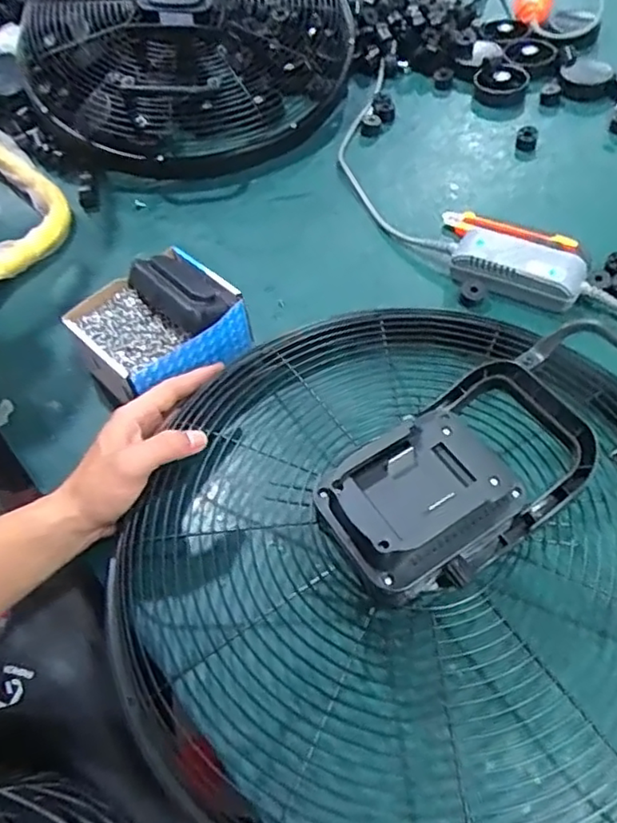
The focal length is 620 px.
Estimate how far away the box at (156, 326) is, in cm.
57.9
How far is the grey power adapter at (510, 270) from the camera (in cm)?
62.4
